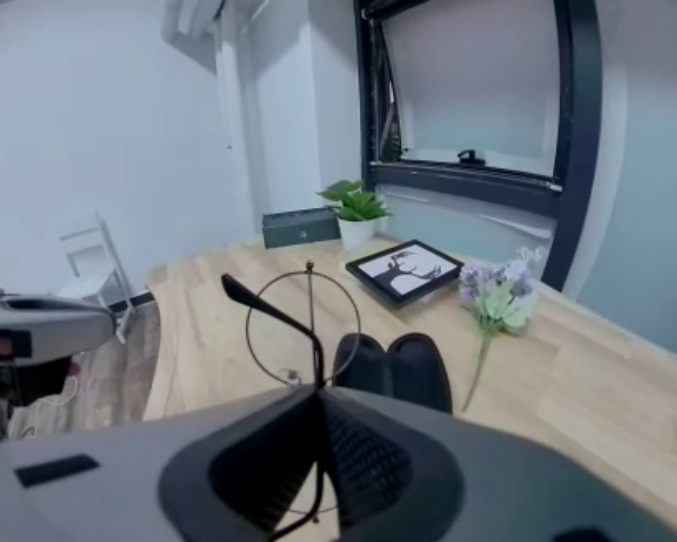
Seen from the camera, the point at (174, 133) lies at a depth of 57.2 in.
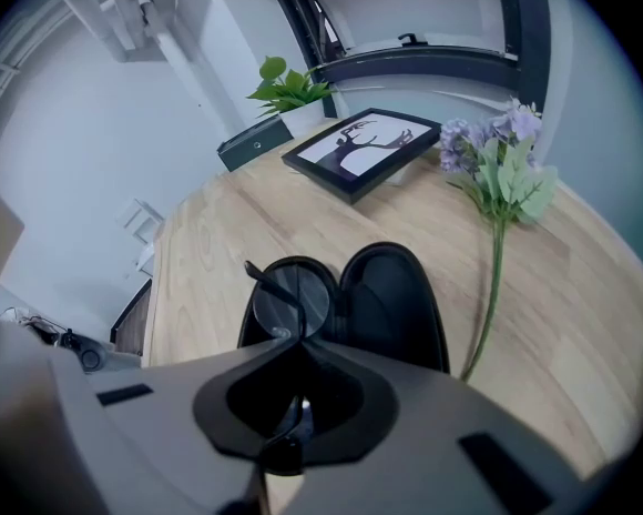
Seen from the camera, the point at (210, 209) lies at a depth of 14.2 in.
